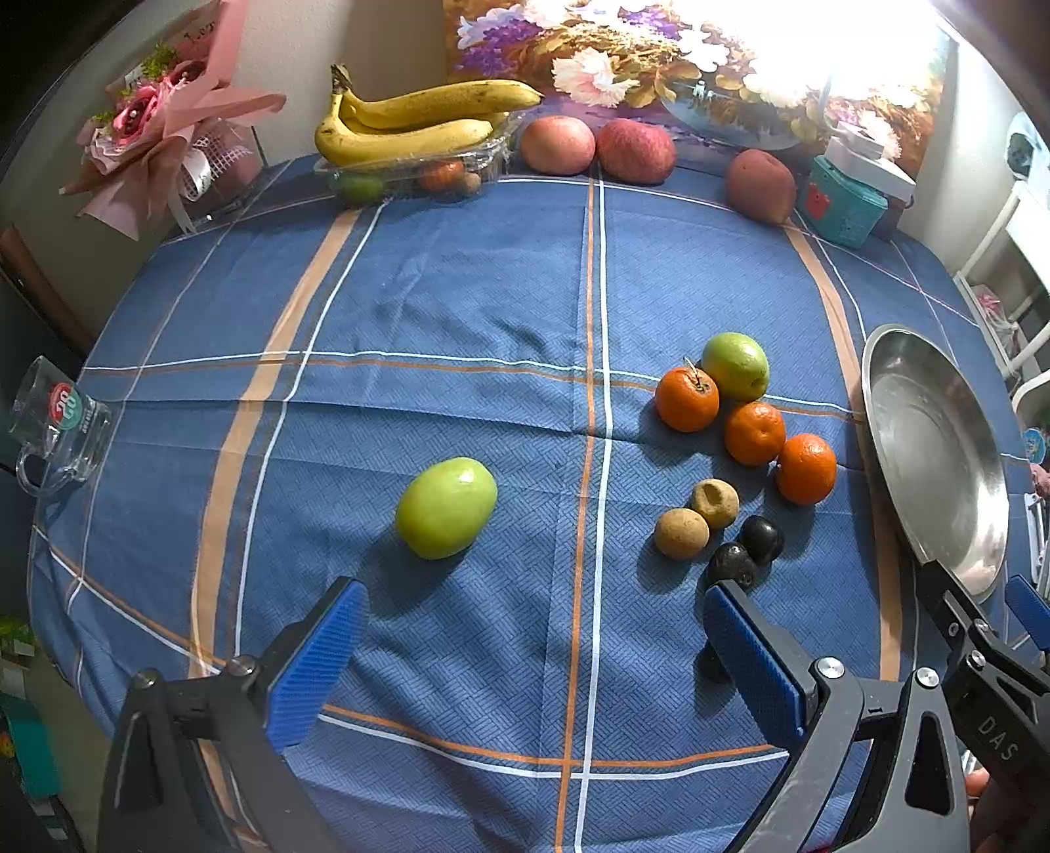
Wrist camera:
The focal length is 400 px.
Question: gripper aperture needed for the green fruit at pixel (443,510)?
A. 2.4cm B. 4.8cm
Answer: B.

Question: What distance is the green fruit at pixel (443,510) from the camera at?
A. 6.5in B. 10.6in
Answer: A.

